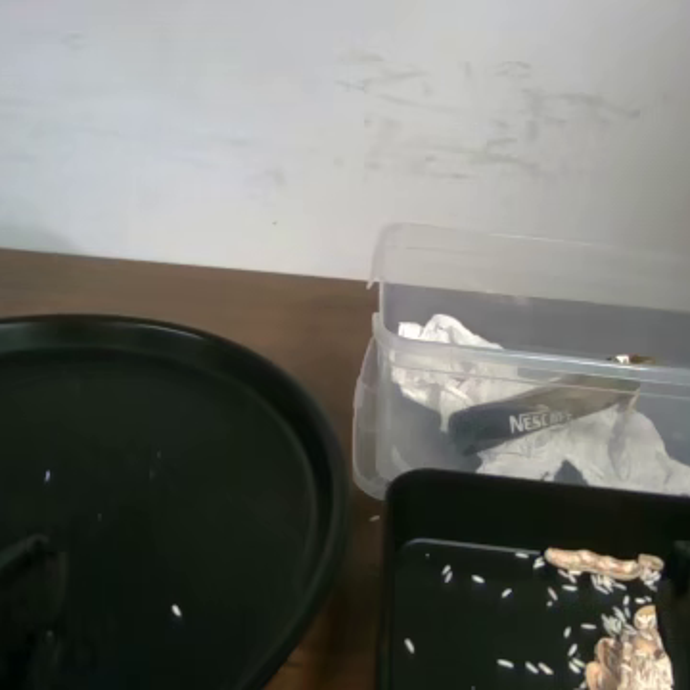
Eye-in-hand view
[request] how far is the shallow black tray located at (464, 518) away from the gripper tips
A rough figure will do. Tell me briefly.
[reply] The separation between the fingertips and the shallow black tray located at (464, 518) measures 24 cm.
